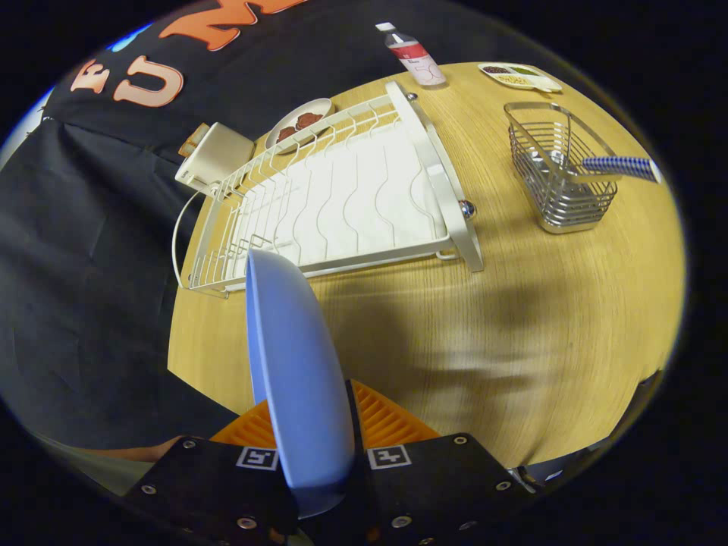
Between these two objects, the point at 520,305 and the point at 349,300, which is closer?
the point at 520,305

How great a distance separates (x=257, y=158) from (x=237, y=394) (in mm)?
451

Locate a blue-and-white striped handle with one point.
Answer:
[619,167]

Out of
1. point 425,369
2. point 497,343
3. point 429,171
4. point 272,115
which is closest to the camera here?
point 429,171

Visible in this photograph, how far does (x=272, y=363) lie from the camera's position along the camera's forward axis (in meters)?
0.072

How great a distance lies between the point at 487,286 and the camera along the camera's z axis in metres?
0.211

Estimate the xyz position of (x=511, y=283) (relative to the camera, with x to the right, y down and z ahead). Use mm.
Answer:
(137, 9, 200)

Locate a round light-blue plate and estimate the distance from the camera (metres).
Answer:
(292,364), 0.076 metres

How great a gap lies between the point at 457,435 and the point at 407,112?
0.710ft

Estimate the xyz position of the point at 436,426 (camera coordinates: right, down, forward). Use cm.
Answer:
(7.6, 16.3, 18.5)

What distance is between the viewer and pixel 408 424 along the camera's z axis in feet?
0.290

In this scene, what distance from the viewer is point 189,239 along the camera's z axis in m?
0.844

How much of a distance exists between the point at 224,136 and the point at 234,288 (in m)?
0.448

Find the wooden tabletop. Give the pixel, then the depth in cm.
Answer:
(513, 325), 18.8 cm

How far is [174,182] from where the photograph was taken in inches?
28.01

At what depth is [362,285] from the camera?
0.272 metres

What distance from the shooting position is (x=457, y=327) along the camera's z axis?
21.2cm

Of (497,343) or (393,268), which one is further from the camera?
(393,268)

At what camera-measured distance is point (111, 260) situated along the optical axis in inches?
21.01

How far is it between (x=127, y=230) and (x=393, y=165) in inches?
37.35
